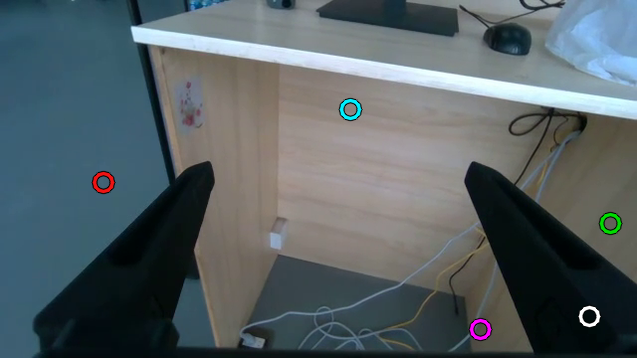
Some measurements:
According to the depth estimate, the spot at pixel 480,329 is 39.9 inches from the camera.
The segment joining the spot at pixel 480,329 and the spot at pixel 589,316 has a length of 44.4 inches.
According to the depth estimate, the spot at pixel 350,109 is 33.9 inches from the camera.
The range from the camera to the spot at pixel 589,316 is 2.7 inches.
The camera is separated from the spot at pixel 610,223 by 23.5 inches.
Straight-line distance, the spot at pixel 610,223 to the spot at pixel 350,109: 23.3 inches.
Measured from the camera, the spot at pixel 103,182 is 60.9 inches away.
